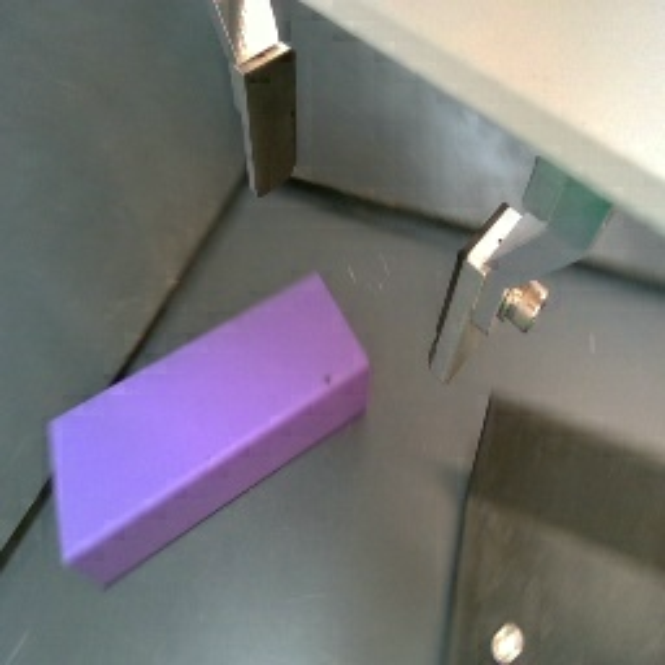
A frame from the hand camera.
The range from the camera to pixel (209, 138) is 31.1 centimeters.
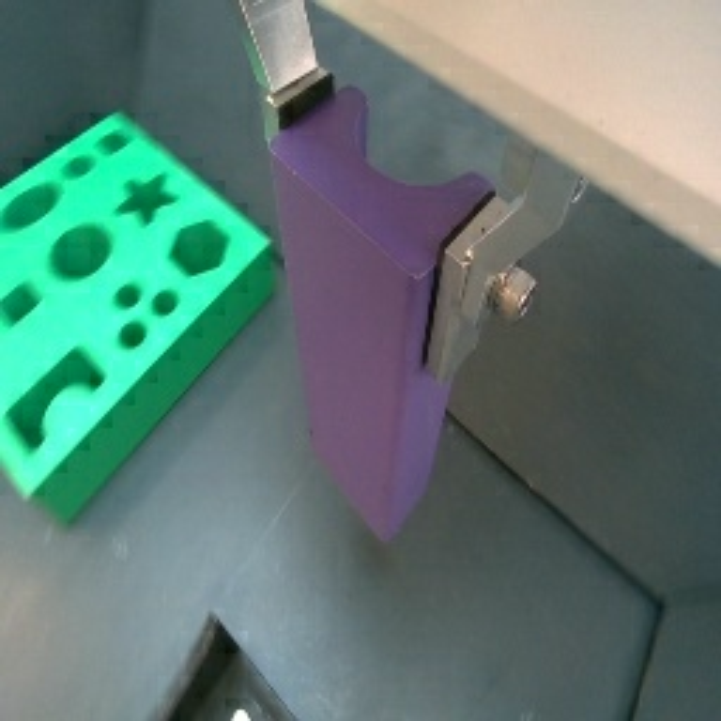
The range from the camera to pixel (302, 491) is 34.5 centimeters.
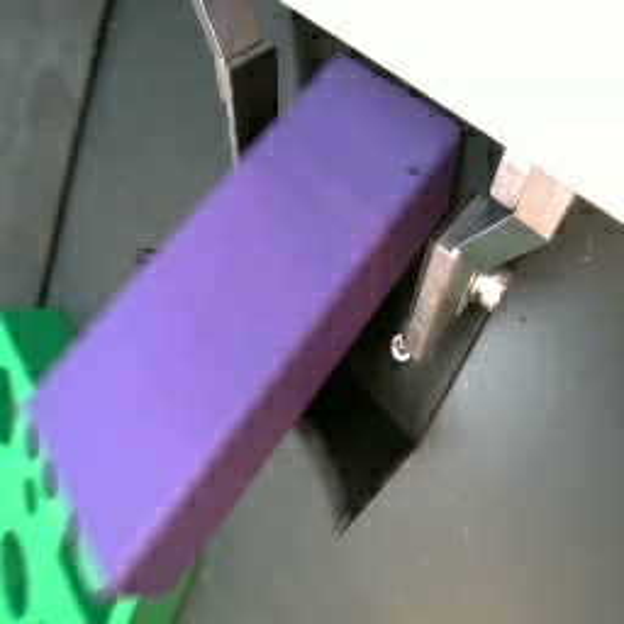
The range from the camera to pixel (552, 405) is 14.8 centimeters.
